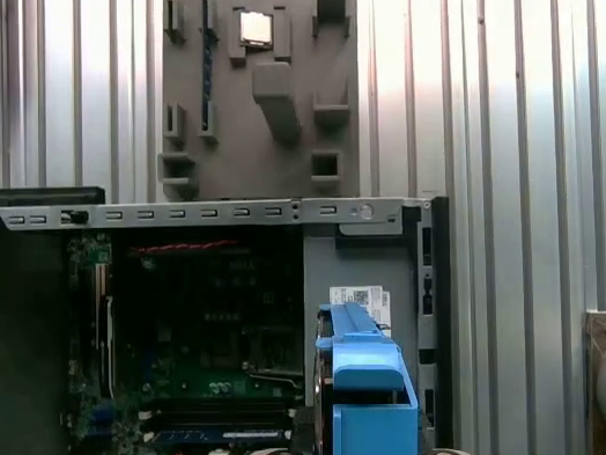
How far is the spot at <477, 101> from where the picture was taken? I need it in m. Roughly is fine.
0.49 metres
How far is the spot at <131, 327> from where the picture was taken? I need it in m. Roughly is fine.
0.44 metres
How far is the spot at <0, 21> from where the picture was taken? I need it in m. Roughly is fine.
0.53 metres
How far is the spot at <473, 229> from where the picture was taken? I need it in m. Roughly is fine.
0.48 metres
How far is the spot at <437, 207> from where the picture was taken? I need it in m. Roughly is fine.
0.31 metres
How far is the spot at <555, 318> from where the picture was taken? I need it in m. Roughly is fine.
0.47 metres
Could you work out the distance between the spot at <131, 327> and the spot at <473, 229>? I need it in m. Roughly is fine.
0.36 metres
